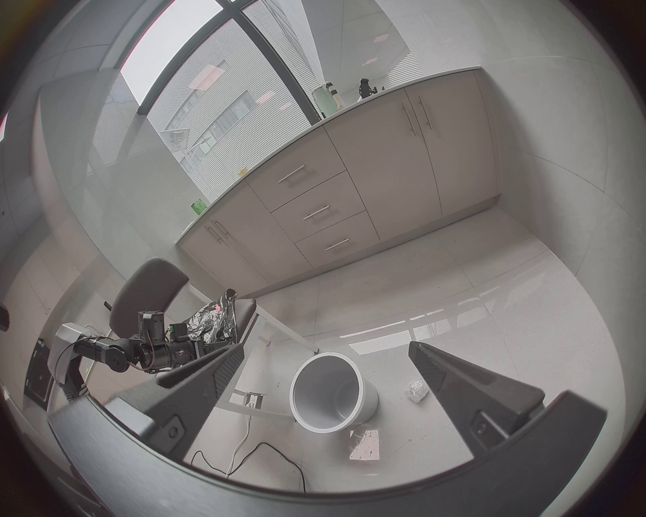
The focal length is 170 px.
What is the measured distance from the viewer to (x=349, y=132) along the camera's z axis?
24.35 inches

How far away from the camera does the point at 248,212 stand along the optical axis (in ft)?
2.917

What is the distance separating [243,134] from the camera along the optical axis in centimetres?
103.4

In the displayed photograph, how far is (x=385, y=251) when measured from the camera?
1.058 meters

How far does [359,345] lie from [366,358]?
0.073 m

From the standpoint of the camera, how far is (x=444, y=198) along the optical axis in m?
0.755

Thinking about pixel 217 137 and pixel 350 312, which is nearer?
pixel 350 312

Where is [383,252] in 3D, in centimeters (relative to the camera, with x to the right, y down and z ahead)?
(38.1, -4.0, 106.0)

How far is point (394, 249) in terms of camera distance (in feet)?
3.379

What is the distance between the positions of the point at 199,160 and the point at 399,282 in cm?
176.3

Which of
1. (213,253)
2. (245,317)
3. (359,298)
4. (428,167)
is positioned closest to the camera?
(245,317)

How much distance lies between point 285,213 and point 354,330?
681 mm

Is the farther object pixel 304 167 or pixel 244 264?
pixel 244 264

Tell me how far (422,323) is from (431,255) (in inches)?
15.61

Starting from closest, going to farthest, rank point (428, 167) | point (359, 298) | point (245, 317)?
point (245, 317)
point (428, 167)
point (359, 298)

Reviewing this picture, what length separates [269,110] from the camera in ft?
3.053

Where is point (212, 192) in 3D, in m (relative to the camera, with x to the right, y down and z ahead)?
(-1.001, -0.594, 1.343)

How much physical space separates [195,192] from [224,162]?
40.6 cm

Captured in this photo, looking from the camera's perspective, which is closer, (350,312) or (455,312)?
(455,312)

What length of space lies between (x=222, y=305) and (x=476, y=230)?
1297mm

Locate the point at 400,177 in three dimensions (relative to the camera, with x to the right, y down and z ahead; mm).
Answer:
(360, -375, 723)

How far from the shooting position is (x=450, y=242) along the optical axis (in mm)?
818

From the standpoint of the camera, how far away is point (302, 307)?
1.089m
